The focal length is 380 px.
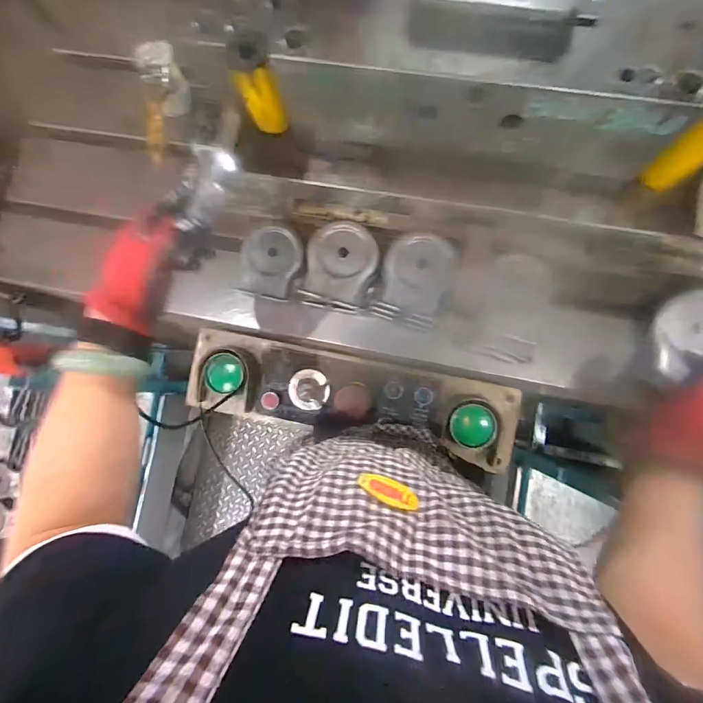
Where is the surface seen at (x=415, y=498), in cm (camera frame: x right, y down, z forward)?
(4.7, 10.9, 28.5)

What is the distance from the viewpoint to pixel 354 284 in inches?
21.30

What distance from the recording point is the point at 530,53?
33.5cm

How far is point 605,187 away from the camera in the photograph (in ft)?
1.458

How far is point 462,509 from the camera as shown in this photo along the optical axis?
30.0 centimetres

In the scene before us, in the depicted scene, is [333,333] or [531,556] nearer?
[531,556]

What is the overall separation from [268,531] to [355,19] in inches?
17.32

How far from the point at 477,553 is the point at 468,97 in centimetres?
38.5

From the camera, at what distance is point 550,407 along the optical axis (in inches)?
38.25

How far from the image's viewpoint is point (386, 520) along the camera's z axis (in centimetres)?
25.9

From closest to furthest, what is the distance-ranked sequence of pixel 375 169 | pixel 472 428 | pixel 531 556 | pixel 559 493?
1. pixel 531 556
2. pixel 375 169
3. pixel 472 428
4. pixel 559 493

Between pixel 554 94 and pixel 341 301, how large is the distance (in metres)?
0.321

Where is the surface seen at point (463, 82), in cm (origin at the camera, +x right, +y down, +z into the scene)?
(10.0, -24.2, 34.3)

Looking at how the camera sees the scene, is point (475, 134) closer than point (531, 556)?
No

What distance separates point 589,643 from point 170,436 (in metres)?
1.110

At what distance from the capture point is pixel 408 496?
11.19 inches

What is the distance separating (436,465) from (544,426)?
722 mm

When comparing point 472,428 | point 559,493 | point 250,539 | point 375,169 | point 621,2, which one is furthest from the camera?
point 559,493

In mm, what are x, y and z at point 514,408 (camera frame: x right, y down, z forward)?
(261, 91, 613)

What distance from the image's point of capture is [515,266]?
1.828 ft

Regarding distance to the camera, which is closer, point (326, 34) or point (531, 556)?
point (531, 556)

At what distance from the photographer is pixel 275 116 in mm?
458

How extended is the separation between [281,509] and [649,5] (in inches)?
19.99
